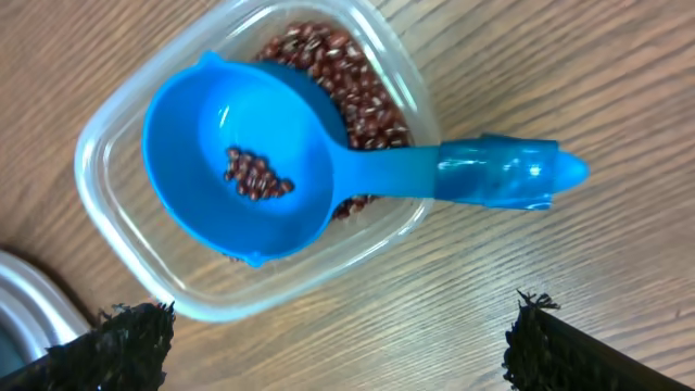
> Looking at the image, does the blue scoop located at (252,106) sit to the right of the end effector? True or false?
false
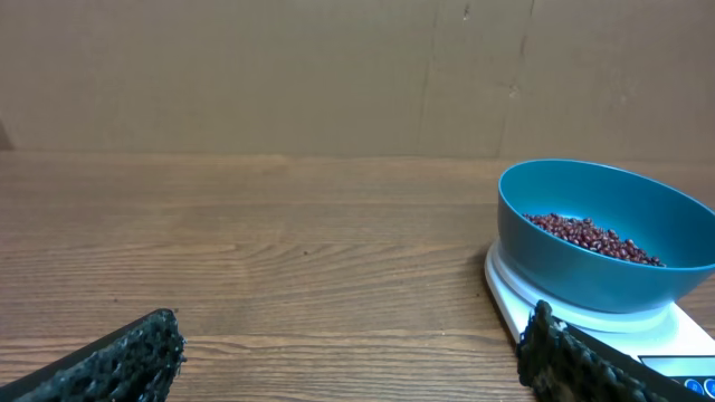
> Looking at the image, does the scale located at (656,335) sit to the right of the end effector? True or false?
true
